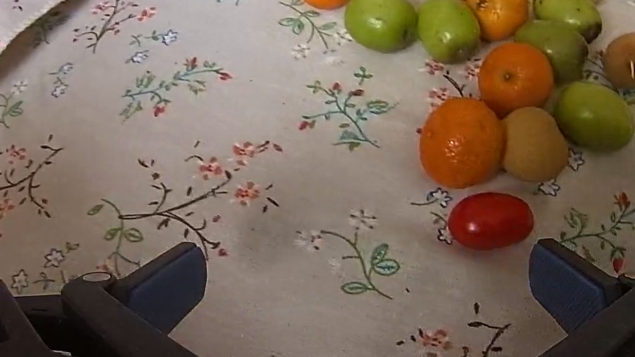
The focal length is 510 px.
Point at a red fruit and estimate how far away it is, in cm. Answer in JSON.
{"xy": [486, 219], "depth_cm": 17.2}
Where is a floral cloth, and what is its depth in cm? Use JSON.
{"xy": [151, 90], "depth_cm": 22.5}
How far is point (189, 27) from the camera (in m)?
0.250
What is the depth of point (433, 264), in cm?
17.8
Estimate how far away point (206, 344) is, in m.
0.157
